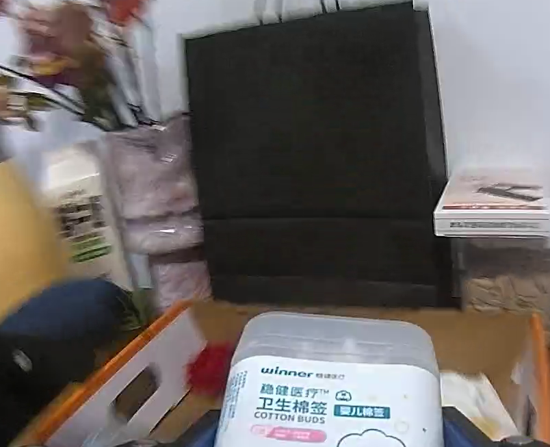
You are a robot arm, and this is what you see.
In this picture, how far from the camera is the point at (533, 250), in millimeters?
402 mm from the camera.
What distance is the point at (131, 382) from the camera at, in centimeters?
40.3 cm from the camera.
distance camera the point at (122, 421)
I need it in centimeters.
That's 38.2 cm.
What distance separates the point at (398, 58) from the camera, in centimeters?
About 40.8 cm from the camera.
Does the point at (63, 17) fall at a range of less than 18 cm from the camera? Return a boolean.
false
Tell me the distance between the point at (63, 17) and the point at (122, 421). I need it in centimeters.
I'd say 37.6 cm.
